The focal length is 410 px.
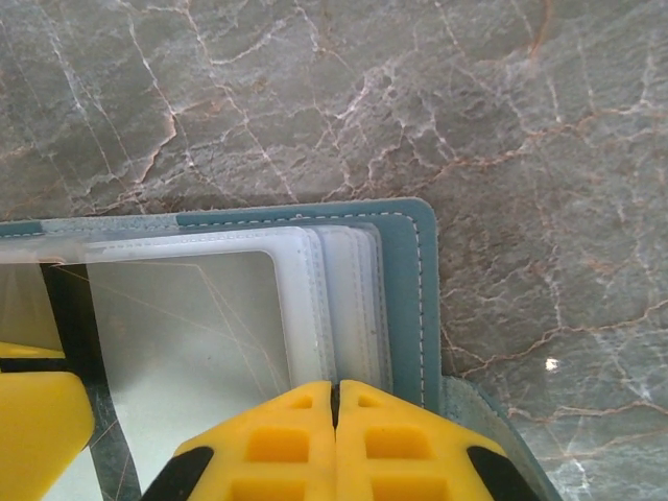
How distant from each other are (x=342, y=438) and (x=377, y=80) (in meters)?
0.066

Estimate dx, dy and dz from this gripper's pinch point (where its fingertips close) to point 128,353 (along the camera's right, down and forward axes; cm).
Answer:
(-5.2, -0.9, 0.7)

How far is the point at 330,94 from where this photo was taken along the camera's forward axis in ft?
0.275

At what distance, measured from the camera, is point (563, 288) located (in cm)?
8.3

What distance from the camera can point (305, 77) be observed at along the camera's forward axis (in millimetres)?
84

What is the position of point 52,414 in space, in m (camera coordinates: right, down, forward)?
(-0.057, 0.033, 0.080)

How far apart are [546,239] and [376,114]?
4.3 centimetres

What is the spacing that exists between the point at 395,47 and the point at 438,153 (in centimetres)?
2.2

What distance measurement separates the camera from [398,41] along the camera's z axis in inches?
3.09

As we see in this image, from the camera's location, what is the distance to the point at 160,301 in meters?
0.096

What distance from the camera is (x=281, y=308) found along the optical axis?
90 millimetres

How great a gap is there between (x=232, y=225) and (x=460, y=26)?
0.063 meters

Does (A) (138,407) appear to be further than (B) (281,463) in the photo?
Yes

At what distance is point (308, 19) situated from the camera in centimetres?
8.1

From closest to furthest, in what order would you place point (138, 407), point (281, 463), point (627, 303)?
1. point (281, 463)
2. point (627, 303)
3. point (138, 407)

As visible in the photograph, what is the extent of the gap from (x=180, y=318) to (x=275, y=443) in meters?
0.040

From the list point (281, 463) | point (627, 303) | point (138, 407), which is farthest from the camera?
point (138, 407)

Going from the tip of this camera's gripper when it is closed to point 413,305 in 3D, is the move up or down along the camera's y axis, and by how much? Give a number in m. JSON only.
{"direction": "up", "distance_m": 0.023}

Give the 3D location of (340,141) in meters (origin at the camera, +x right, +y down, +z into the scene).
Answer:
(0.001, -0.022, 0.086)

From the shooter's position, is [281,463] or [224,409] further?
[224,409]

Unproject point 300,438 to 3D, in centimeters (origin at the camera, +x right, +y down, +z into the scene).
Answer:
(-0.6, 3.3, 6.9)

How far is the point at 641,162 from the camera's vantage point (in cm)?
7.4

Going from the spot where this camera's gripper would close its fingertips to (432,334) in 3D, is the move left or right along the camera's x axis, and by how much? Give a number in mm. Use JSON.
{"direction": "right", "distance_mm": 20}

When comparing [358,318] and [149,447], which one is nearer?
[358,318]

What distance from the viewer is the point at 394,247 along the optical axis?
3.33 inches

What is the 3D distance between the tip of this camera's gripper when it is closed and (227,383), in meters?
0.028

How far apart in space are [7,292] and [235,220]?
67 millimetres
